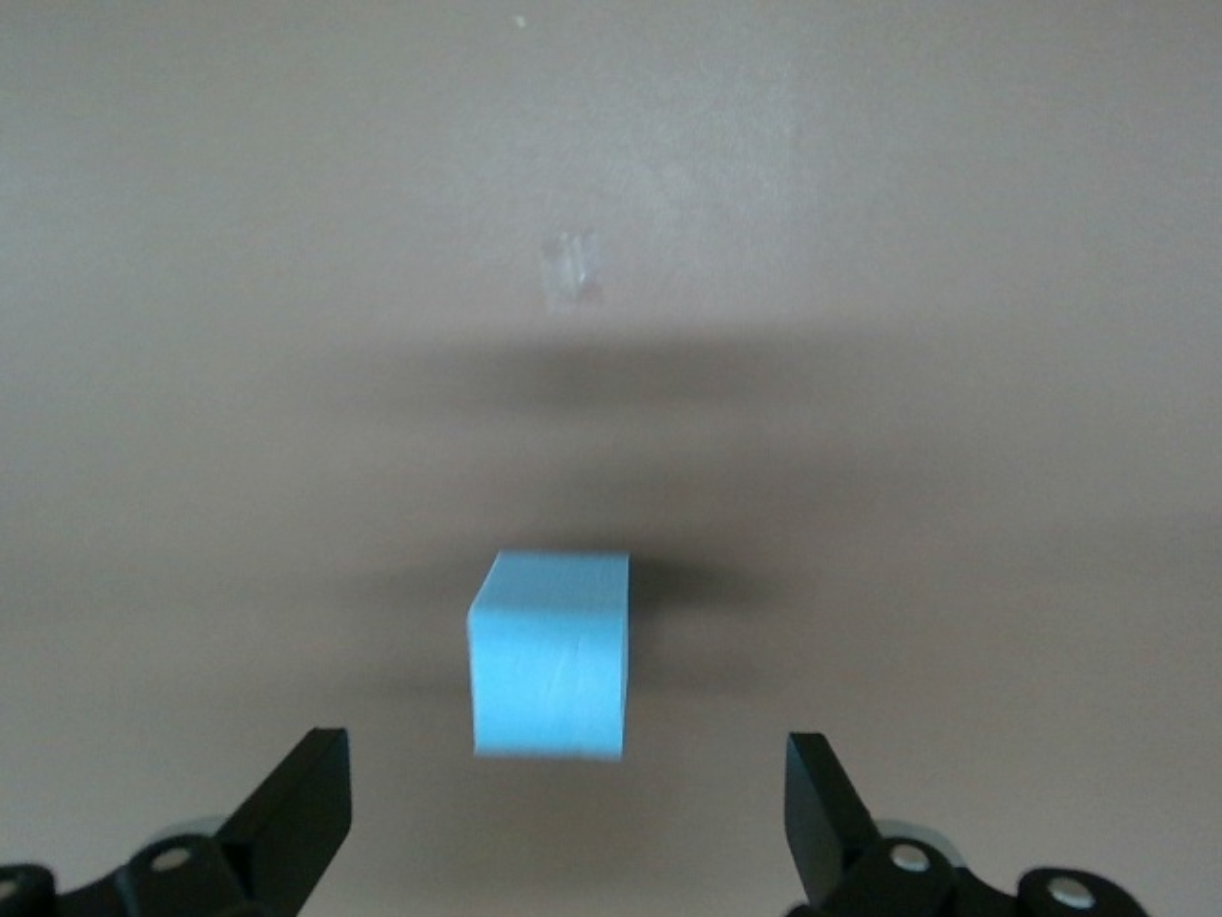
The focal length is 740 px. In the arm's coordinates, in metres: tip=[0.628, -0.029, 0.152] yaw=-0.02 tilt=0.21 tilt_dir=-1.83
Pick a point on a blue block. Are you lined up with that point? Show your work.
Blue block: at (548, 612)
Going straight down, the gripper lands at: (611, 500)
Error right in the picture ≈ -0.018 m
Error up in the picture ≈ -0.015 m
Picture right, in the arm's axes = (cos(yaw), sin(yaw)) = (cos(-0.02), sin(-0.02)) = (1.000, -0.020)
Picture up, in the arm's axes = (-sin(yaw), cos(yaw)) = (0.020, 1.000)
Move = error right × picture right + error up × picture up = -0.018 × (1.000, -0.020) + (-0.015) × (0.020, 1.000) = (-0.018, -0.015) m
New position = tip + move = (0.628, -0.029) + (-0.018, -0.015) = (0.610, -0.044) m
Length of the move = √((-0.018)² + (-0.015)²) = 0.023 m
Lined up (within 0.02 m)? 0.023 ≥ 0.02, so no
